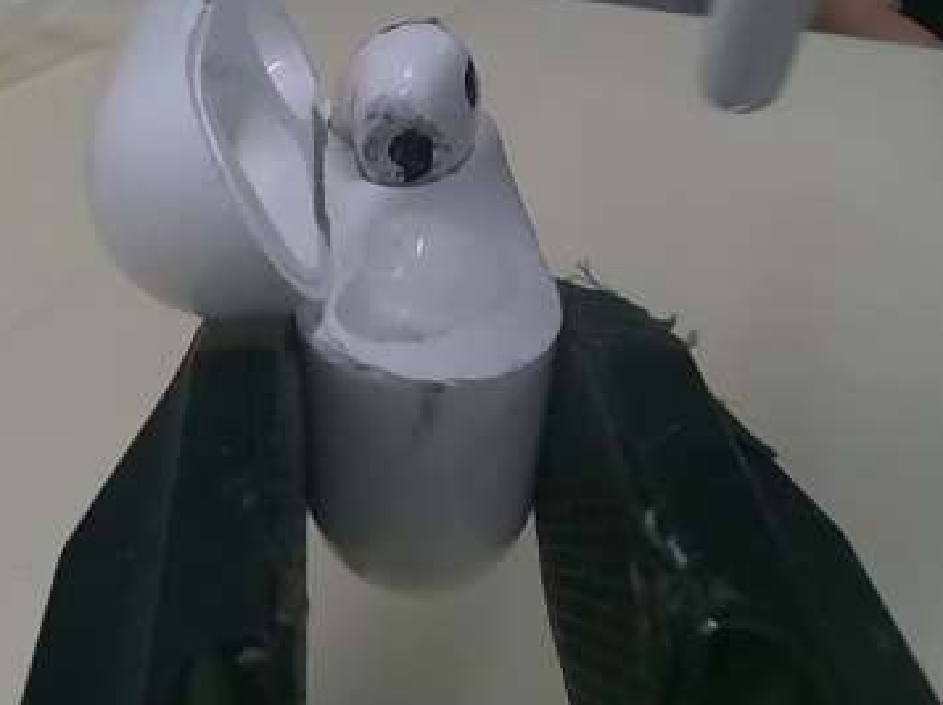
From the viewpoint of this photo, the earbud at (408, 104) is 3 inches away.
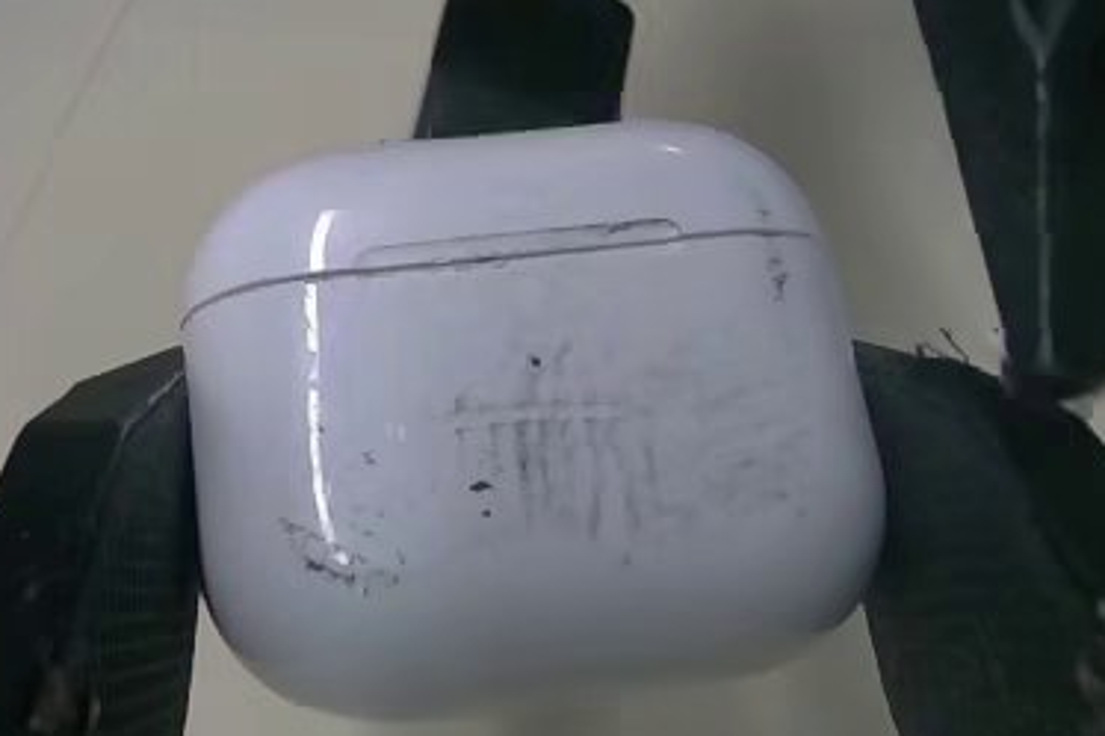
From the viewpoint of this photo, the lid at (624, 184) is 4 inches away.
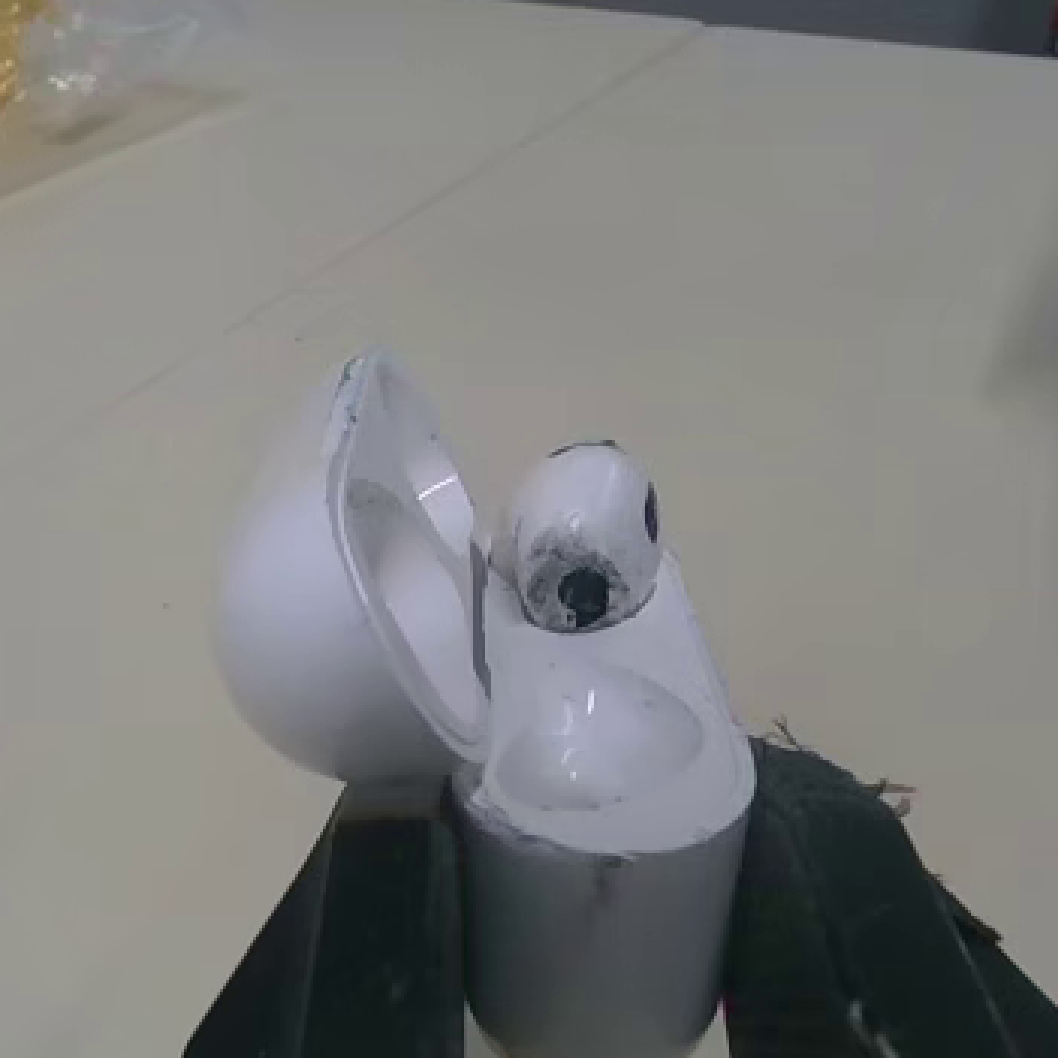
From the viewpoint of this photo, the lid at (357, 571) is 3 inches away.
